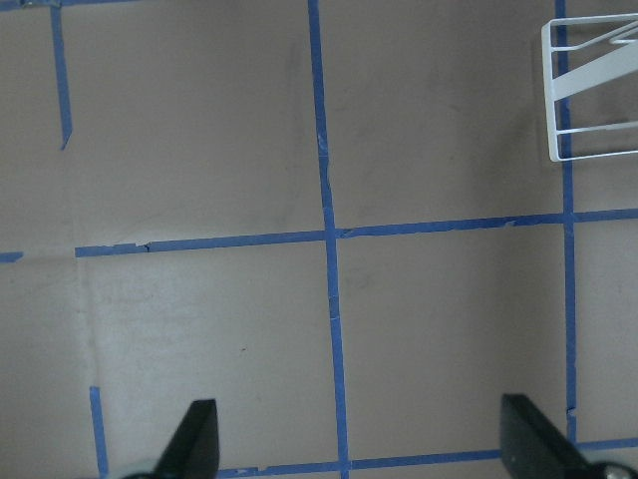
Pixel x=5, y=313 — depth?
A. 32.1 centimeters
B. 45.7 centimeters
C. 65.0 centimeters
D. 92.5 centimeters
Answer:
B. 45.7 centimeters
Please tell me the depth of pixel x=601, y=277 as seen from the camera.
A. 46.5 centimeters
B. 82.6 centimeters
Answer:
A. 46.5 centimeters
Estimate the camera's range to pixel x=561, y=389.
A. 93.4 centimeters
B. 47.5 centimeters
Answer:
B. 47.5 centimeters
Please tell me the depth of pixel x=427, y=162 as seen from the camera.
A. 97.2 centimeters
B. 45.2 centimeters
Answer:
B. 45.2 centimeters
